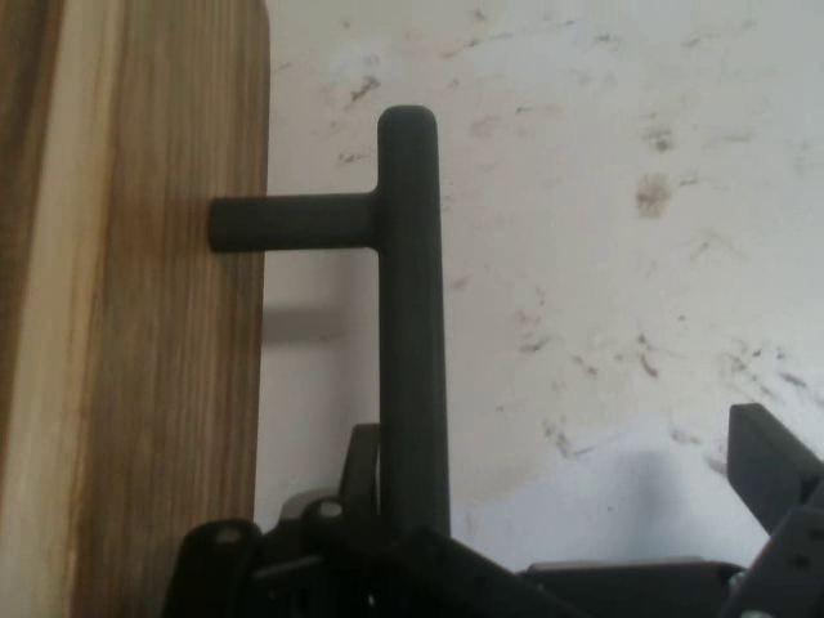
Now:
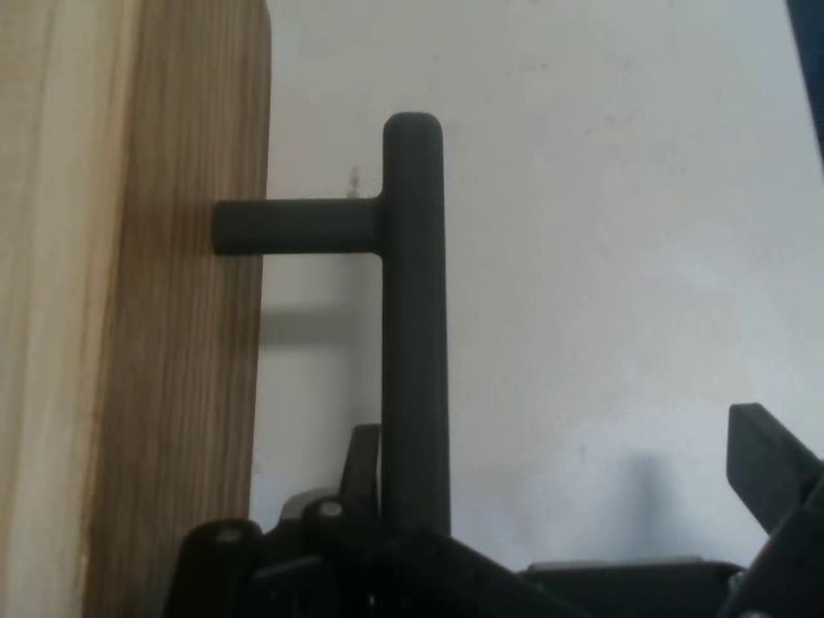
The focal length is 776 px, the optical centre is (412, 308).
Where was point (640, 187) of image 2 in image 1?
out of view
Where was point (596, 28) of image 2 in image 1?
out of view
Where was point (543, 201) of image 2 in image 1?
out of view
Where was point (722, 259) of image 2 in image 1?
out of view
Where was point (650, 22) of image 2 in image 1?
out of view
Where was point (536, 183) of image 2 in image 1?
out of view
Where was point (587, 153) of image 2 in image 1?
out of view
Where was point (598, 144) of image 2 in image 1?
out of view
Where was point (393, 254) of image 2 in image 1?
moved
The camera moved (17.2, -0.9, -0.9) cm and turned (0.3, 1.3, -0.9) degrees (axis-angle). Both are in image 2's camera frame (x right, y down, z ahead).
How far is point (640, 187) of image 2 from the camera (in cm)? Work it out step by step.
In image 1: out of view, so can't triangulate
Depth ≈ 25.9 cm
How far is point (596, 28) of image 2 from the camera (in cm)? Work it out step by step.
In image 1: out of view, so can't triangulate
Depth ≈ 27.8 cm
